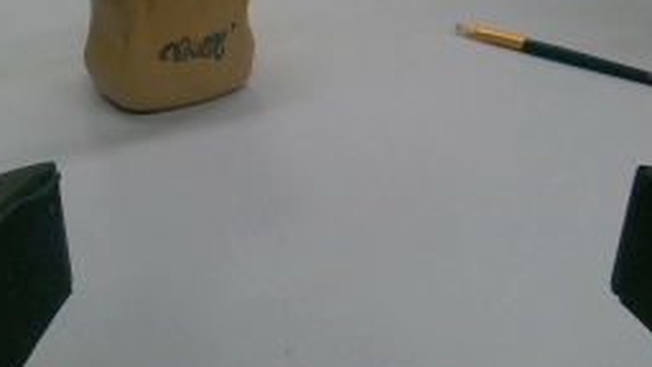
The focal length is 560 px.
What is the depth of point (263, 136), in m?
0.261
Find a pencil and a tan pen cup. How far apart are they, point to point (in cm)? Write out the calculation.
Pencil: at (480, 31), depth ~ 35.3 cm
Tan pen cup: at (169, 52), depth ~ 24.8 cm
Difference in the image plane ~ 18.1 cm
Depth difference = 35.3 - 24.8 = 10.5 cm
Total distance = sqrt(difference in the image plane**2 + depth difference**2) = sqrt(18.1**2 + 10.5**2) = 20.9 cm
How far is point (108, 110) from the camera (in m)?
0.271
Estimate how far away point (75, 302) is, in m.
0.182
